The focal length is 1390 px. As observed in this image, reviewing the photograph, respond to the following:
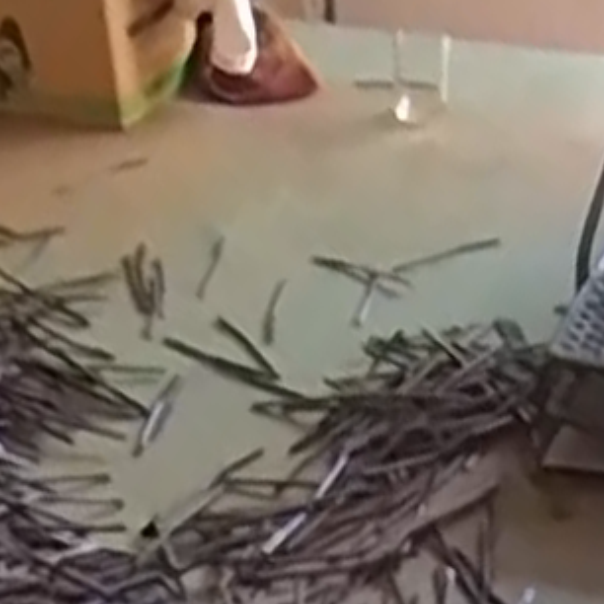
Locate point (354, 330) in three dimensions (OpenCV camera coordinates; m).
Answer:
(0.038, 0.021, 1.009)

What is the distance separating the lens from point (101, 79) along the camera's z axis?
136.3 centimetres

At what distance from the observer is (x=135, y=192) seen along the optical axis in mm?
1247

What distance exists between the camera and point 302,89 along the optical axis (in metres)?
1.432

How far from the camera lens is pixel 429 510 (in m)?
0.799

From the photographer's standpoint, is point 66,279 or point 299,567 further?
point 66,279

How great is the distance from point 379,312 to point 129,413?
8.10 inches

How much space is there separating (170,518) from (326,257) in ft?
1.177

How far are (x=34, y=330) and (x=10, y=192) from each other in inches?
10.64

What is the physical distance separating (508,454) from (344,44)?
0.711 meters

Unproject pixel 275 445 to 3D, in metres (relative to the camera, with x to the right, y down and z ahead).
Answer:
(-0.017, 0.090, 0.877)

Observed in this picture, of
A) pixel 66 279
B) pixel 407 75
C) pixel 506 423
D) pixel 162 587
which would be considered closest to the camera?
pixel 162 587

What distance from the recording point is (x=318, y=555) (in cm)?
75.8

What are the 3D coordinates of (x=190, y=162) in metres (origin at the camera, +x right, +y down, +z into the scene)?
(-0.101, -0.126, 1.323)

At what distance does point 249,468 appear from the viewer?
2.794 ft

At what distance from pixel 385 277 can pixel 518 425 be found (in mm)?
248

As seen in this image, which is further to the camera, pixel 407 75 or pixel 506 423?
pixel 407 75

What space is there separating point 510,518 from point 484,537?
0.028 meters

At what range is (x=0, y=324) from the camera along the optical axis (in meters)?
1.017

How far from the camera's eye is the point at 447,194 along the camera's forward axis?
126.4cm

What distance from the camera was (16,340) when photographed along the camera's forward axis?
1000 mm

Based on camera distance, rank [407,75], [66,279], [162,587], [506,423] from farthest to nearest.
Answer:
1. [407,75]
2. [66,279]
3. [506,423]
4. [162,587]

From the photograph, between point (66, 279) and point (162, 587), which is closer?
point (162, 587)
